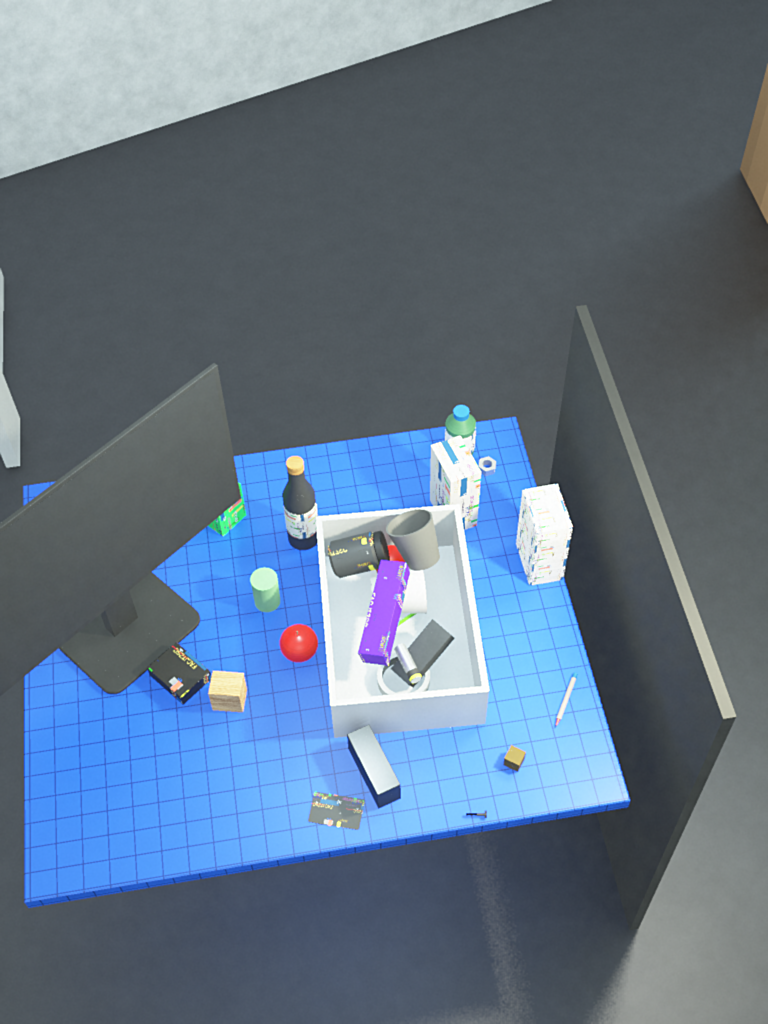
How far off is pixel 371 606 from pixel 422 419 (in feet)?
4.482

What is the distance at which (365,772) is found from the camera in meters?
2.081

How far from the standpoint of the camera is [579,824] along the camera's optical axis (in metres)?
2.804

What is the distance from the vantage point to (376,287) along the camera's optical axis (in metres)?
3.786

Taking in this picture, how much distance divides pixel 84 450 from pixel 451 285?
1.182m

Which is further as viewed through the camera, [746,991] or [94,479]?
[746,991]

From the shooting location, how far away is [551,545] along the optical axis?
2.248 metres

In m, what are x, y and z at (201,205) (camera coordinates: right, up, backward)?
(-0.575, 0.965, -4.011)

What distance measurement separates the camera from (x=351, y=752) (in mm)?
2139

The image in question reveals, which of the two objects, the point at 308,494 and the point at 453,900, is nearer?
the point at 308,494

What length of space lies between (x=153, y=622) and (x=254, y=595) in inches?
7.49

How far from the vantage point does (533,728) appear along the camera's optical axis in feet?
7.143

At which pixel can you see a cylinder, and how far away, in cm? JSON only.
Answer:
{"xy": [265, 589], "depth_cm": 225.9}

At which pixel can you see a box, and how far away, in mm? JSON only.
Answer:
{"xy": [384, 613], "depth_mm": 2178}

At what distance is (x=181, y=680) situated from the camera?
7.243ft

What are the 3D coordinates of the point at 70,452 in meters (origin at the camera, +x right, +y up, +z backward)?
(-0.846, 0.161, -3.439)

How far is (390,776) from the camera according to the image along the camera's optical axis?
6.782ft

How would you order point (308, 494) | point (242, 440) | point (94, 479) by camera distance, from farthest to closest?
point (242, 440) > point (308, 494) > point (94, 479)

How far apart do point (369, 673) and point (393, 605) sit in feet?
0.470
